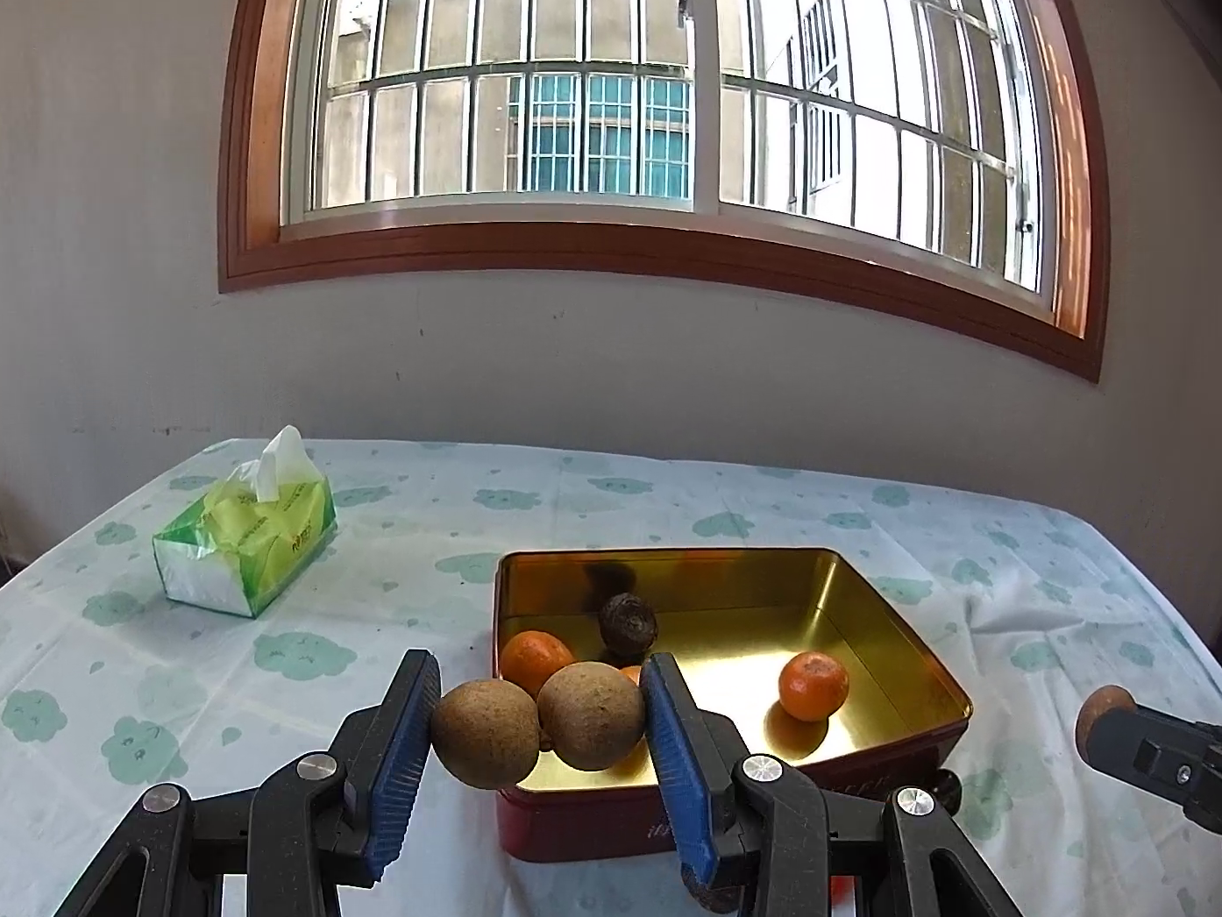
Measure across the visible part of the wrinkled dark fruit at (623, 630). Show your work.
Actual span ~ 3.6 cm
Edge pixels: (608, 648), (646, 604)
Apparent span = sqrt((646 - 608)**2 + (648 - 604)**2) = 58 px
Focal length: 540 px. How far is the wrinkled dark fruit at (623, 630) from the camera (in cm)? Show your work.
Depth = focal length * actual span / apparent span = 540 * 3.6 / 58 = 33.5 cm
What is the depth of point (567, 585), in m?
0.34
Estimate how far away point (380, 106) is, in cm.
76.4
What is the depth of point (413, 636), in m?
0.33
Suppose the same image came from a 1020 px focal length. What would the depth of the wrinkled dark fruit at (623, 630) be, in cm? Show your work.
Depth = focal length * actual span / apparent span = 1020 * 3.6 / 58 = 63.3 cm
